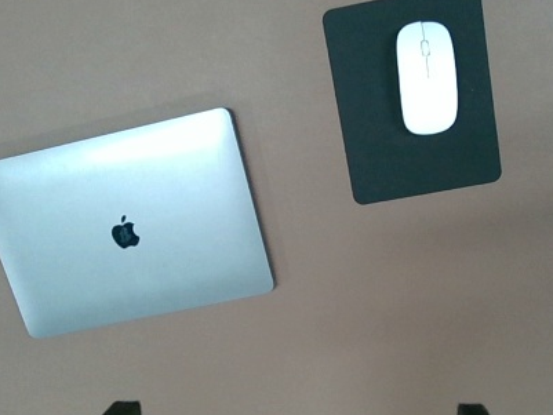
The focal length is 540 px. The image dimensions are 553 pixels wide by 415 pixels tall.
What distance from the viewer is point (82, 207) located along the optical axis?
627 millimetres

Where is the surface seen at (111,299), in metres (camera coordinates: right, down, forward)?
(-0.192, 0.109, 0.645)

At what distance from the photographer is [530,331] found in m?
0.597

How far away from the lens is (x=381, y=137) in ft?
1.896

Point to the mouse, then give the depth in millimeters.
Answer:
(426, 77), 536 millimeters

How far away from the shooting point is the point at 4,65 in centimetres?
61.7

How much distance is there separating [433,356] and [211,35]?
443 millimetres

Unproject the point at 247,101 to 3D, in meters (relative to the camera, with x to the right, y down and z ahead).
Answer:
(-0.030, -0.115, 0.590)

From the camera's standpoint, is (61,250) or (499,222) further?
(61,250)

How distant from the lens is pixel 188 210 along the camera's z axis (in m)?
0.611

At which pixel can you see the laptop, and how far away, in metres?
(123, 221), 0.623 metres

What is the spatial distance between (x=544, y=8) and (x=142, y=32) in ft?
1.382

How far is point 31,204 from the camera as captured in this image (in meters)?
0.635

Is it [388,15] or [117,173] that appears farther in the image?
[117,173]

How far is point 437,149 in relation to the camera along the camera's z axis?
0.572 meters

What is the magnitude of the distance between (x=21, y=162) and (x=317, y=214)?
1.101 ft

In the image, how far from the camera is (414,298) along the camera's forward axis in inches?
23.91

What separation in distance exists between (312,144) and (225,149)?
0.310 ft
